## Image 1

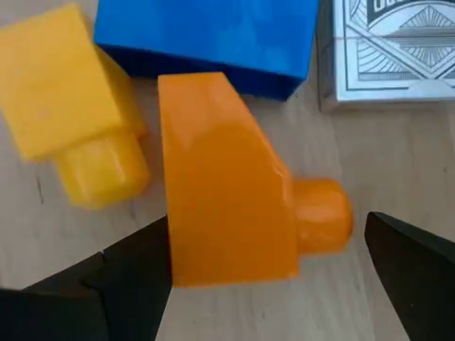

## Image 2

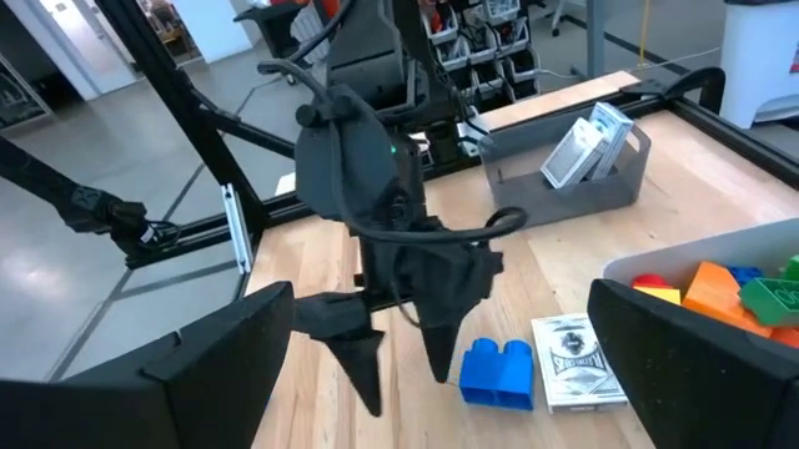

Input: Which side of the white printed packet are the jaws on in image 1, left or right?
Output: left
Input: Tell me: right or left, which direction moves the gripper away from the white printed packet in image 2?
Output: left
